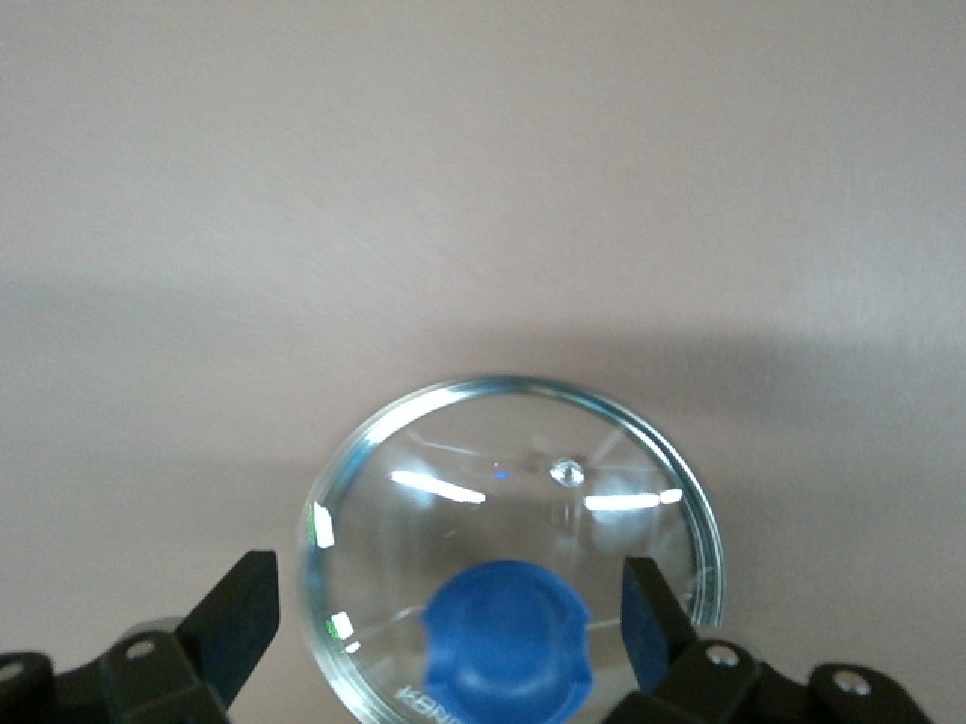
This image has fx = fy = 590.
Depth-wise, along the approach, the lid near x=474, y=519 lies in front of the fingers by 8 cm.
